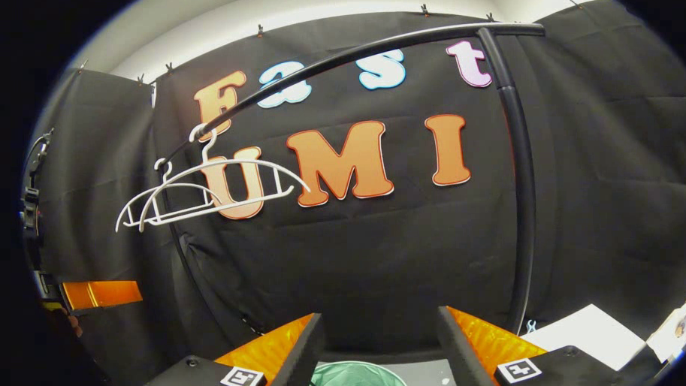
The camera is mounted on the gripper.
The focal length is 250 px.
What depth does the camera see pixel (x=466, y=44) at? Report lengths in cm. Roughly is fine. Answer: 79
Measure pixel (x=240, y=318) to pixel (x=334, y=289), straight line. Report lengths in cm. Roughly is fine. Answer: 63
Where along the depth axis is pixel (x=459, y=301), counting from the camera? Report lengths in cm. Roughly is fine. Answer: 95
dist pixel (x=375, y=121) to pixel (x=177, y=275)? Report lengths in cm. Roughly is fine. Answer: 124
Pixel (x=240, y=318) or pixel (x=375, y=121): which one is nearer the camera? Answer: pixel (x=375, y=121)
How far into the scene is pixel (x=334, y=289), counting from the camera? Report lengths in cm. Roughly is fine. Answer: 102
Guess how far pixel (x=177, y=275) is from the lens. Report lengths in cm. Roughly is fine. Answer: 95
